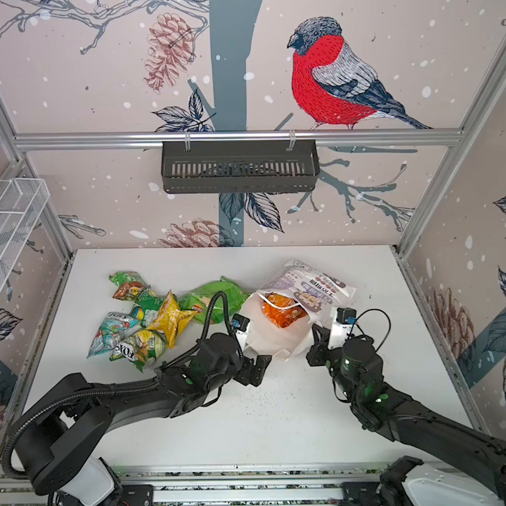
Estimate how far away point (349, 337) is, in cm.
72.0
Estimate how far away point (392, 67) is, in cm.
84.1
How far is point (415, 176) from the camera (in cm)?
105.5
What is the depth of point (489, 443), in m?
0.48
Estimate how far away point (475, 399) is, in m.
0.93
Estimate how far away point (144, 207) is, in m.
1.14
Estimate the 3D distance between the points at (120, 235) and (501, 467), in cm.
111.1
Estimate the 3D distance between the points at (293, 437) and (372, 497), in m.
0.20
